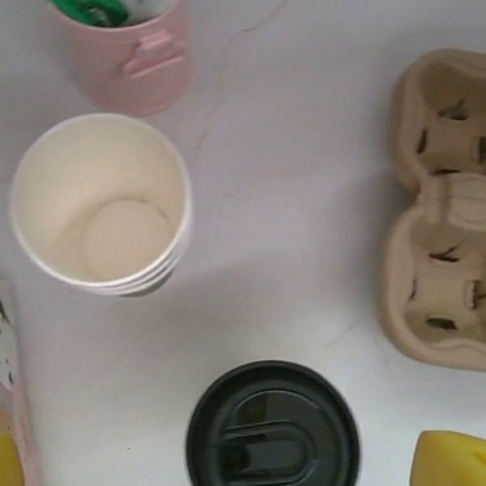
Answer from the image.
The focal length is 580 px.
(1) In order to align with the brown pulp cup carrier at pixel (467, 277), should the arm translate left or right?
A) right
B) left
Solution: A
(2) Say how far the tool tip is from the round black lid.
A) 407 millimetres
B) 195 millimetres
Solution: B
(3) From the fingertips, how far forward (along the gripper axis) is the brown pulp cup carrier?
A) 491 millimetres
B) 846 millimetres
C) 285 millimetres
D) 1457 millimetres
Solution: C
